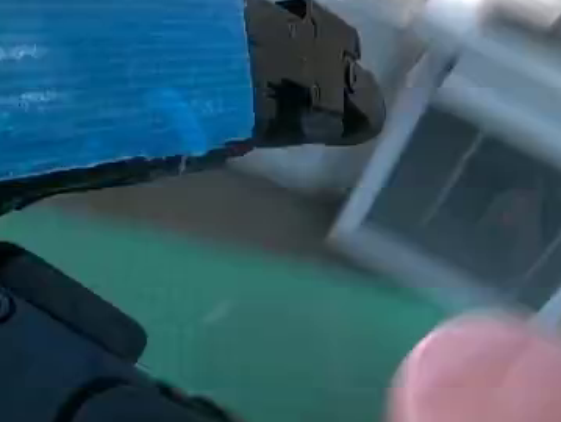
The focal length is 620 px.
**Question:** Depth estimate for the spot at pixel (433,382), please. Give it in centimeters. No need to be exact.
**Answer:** From the viewpoint of this photo, the spot at pixel (433,382) is 31 cm away.

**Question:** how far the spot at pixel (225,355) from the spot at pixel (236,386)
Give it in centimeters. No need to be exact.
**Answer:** The straight-line distance between the spot at pixel (225,355) and the spot at pixel (236,386) is 2 cm.

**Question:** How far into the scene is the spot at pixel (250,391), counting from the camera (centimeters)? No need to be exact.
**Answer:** The distance from the camera to the spot at pixel (250,391) is 34 cm.

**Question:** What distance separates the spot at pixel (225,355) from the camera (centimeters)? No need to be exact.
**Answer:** The spot at pixel (225,355) sits 36 cm from the camera.

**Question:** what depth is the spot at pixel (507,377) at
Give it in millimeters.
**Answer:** The estimated depth of the spot at pixel (507,377) from the camera is 343 mm.

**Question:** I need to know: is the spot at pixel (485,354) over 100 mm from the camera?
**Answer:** Yes

